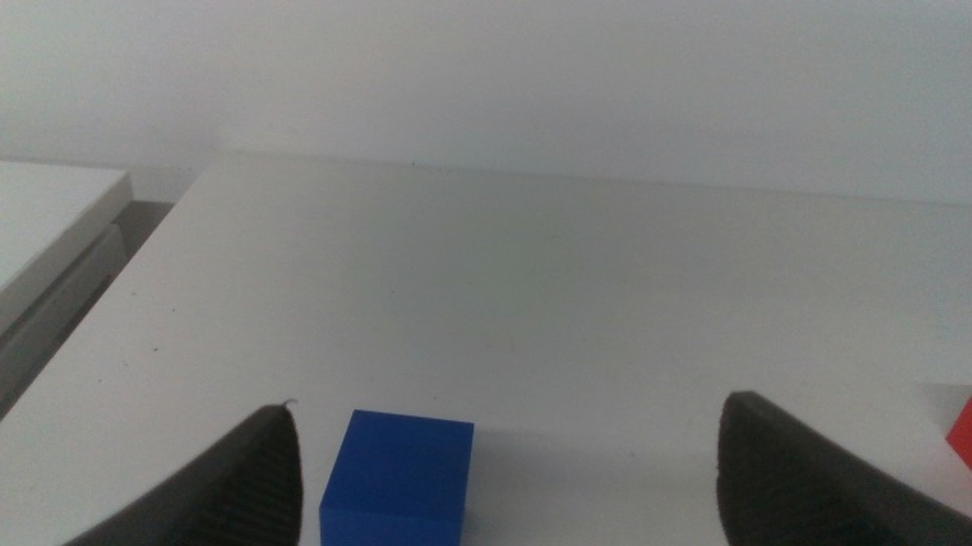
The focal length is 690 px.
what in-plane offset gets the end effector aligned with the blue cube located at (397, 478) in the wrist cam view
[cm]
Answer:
Left: 3.8 cm and down: 9.6 cm
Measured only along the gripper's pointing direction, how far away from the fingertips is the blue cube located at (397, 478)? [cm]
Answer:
11.1 cm
